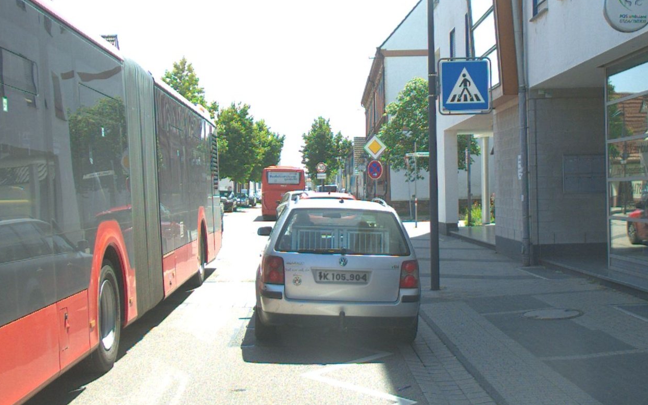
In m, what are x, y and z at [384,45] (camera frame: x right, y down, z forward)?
(3.57, -8.91, 50.01)

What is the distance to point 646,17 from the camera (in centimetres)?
957

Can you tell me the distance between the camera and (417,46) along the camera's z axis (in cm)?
4997

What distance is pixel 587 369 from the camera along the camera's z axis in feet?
23.4

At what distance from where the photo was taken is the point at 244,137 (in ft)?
242

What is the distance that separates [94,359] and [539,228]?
33.8 ft

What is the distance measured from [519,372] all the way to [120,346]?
358cm

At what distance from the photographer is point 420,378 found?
772 centimetres

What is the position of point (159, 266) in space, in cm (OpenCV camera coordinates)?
(-189, 70, 971)

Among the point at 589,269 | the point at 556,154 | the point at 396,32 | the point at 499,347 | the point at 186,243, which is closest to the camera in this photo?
the point at 499,347

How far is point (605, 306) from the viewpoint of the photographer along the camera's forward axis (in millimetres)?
10193

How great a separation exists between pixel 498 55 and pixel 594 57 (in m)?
4.00

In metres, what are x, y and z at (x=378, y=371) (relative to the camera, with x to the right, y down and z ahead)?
(0.48, 1.42, 7.45)

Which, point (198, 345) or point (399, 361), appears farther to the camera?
point (198, 345)

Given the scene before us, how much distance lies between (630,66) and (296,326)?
7.90m

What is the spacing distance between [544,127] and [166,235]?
27.1 ft

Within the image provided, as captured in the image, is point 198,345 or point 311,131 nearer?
point 198,345

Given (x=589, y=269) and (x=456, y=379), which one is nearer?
(x=456, y=379)

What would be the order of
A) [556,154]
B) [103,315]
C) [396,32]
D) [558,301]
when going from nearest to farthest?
[103,315]
[558,301]
[556,154]
[396,32]

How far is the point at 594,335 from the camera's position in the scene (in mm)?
8568

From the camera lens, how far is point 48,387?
5473 millimetres

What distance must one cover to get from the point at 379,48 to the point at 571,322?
1642 inches

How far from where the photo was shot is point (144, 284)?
29.0ft
